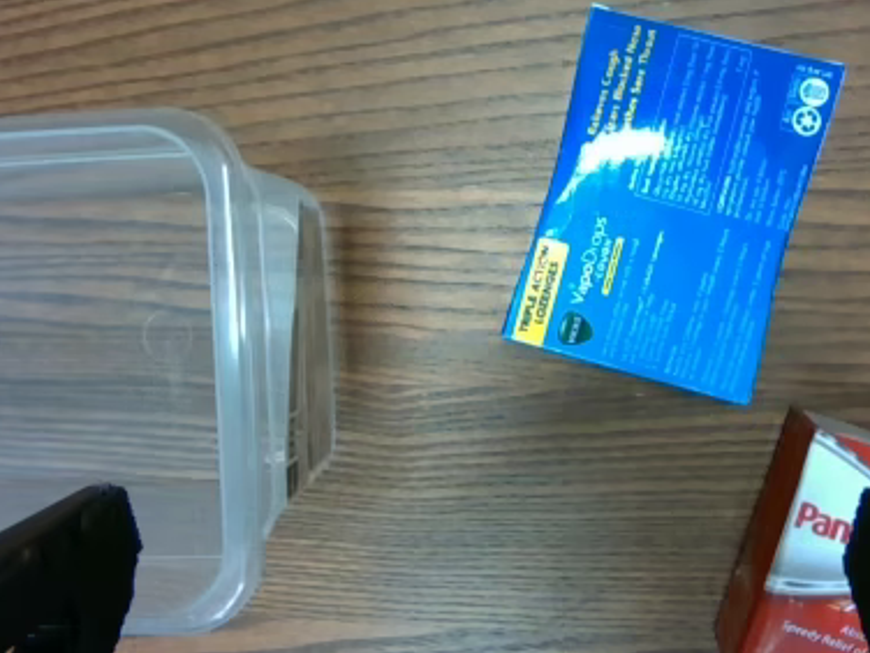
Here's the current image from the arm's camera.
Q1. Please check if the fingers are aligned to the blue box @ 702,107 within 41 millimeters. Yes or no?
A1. no

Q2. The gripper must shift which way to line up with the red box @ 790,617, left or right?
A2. right

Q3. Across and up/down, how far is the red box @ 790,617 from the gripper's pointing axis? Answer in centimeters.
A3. right 9.6 centimeters; down 12.8 centimeters

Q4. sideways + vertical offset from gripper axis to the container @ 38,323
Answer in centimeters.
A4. left 18.0 centimeters; down 7.9 centimeters

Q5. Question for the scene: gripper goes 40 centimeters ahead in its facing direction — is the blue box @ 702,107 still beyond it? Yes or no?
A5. no

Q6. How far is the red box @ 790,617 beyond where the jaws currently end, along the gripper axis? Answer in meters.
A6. about 0.093 meters

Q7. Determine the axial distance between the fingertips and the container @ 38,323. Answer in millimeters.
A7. about 189 millimeters

